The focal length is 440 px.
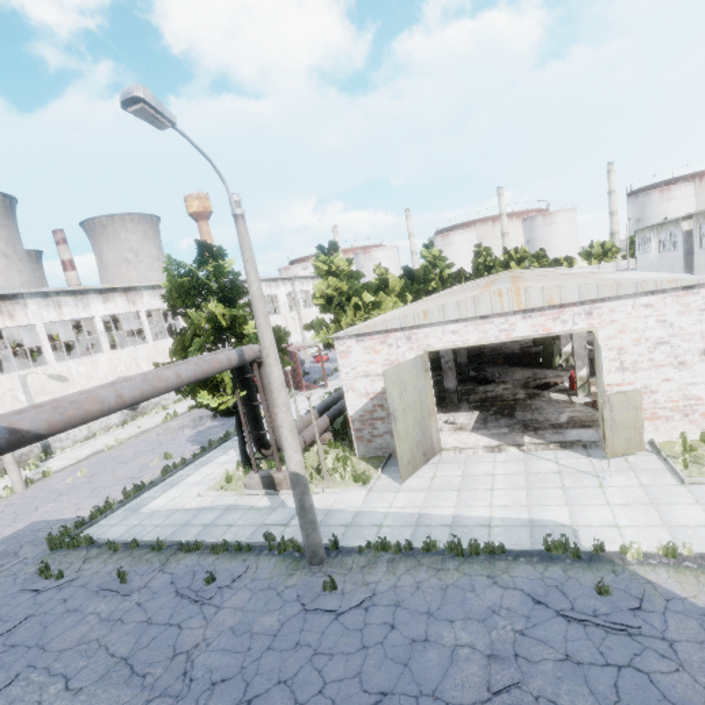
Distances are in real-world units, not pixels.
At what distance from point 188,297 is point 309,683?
43.5 ft

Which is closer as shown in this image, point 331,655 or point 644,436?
point 331,655

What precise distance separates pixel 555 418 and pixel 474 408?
13.4 ft

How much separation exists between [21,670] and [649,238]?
61.2 meters

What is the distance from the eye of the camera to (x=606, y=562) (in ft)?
28.7

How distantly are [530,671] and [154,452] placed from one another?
2198 cm

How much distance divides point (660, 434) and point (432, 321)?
839 cm

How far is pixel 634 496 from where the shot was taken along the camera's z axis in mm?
10937

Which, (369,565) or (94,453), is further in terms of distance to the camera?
(94,453)

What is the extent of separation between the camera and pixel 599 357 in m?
12.0

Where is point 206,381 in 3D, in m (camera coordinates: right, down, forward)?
(-5.16, 1.09, 15.76)

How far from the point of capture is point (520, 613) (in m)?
7.91

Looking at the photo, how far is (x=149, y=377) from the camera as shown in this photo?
1093 cm

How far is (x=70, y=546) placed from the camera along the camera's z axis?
14.3 meters

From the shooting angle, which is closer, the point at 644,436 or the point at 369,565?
the point at 369,565

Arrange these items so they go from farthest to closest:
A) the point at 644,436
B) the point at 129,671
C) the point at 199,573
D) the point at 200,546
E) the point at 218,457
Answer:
the point at 218,457 > the point at 644,436 > the point at 200,546 > the point at 199,573 > the point at 129,671

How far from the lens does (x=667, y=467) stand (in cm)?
1200

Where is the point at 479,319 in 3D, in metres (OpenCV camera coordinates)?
(4.43, -1.12, 14.93)

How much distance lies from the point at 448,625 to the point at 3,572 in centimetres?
1402

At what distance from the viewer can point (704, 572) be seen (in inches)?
312

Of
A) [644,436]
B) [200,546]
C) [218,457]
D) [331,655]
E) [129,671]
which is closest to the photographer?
[331,655]

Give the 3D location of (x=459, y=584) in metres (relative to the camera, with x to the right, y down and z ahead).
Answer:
(2.32, 5.05, 9.03)

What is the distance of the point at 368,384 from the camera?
1677 cm
